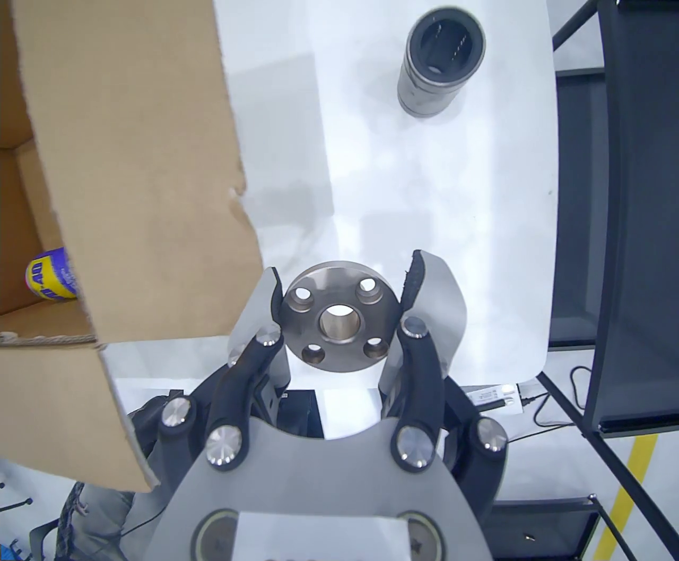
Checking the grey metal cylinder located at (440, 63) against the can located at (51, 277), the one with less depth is the grey metal cylinder.
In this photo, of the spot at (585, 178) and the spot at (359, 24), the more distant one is the spot at (585, 178).
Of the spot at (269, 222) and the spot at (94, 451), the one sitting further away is the spot at (269, 222).
